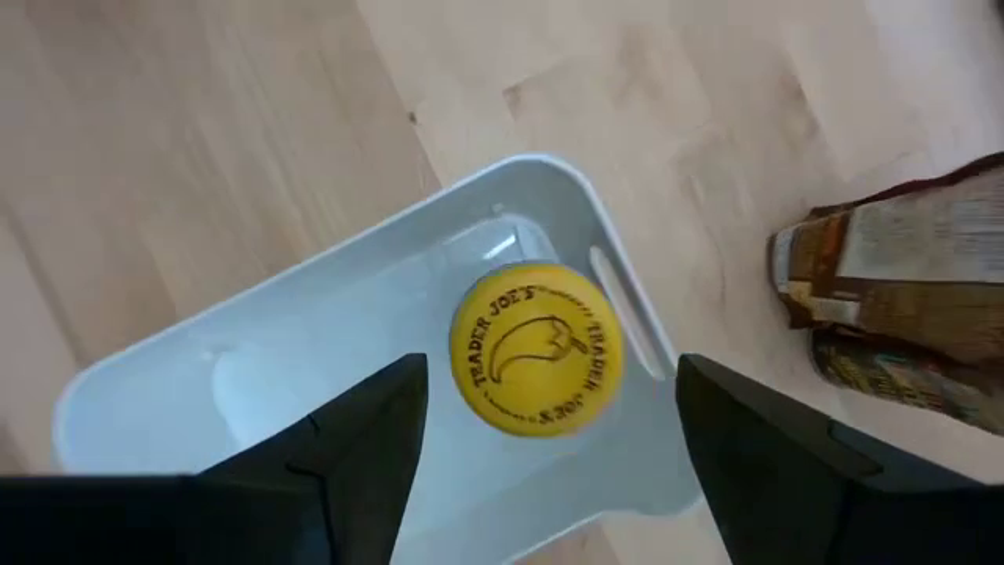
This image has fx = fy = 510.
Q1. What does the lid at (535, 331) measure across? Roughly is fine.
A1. 5cm, roughly.

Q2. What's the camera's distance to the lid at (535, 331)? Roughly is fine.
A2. I'd say 14cm.

